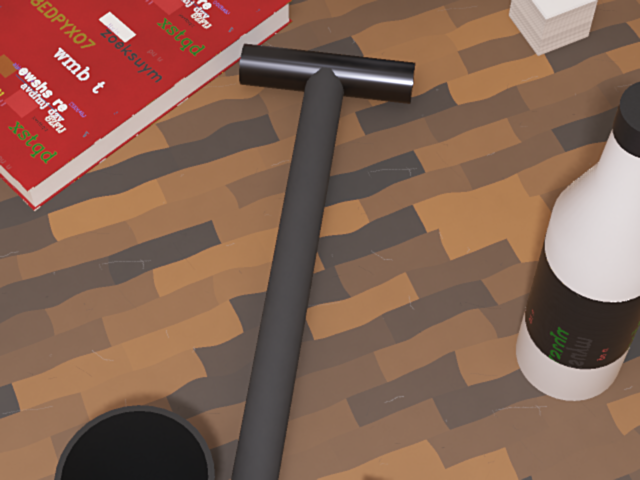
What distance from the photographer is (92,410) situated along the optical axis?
2.433ft

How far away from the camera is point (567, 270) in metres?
0.641

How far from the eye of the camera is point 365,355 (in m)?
0.760

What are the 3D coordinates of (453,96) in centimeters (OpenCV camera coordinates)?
(8.6, -9.3, 85.7)

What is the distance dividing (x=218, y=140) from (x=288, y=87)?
56mm

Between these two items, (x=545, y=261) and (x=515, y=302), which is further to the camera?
(x=515, y=302)

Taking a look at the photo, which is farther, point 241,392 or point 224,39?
point 224,39

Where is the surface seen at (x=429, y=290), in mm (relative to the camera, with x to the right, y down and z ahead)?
(64, 30, 782)

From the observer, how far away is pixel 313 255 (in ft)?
2.535

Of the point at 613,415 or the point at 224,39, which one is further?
the point at 224,39

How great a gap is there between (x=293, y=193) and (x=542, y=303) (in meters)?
0.177

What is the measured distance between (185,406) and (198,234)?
113 millimetres

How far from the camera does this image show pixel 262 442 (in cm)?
70.4

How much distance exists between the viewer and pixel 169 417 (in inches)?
25.06

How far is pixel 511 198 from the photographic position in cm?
81.6

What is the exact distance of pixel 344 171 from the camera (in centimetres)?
82.6

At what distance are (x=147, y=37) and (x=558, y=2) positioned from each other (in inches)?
10.40

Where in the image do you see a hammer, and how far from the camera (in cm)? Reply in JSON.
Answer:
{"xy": [299, 226], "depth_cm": 77.5}
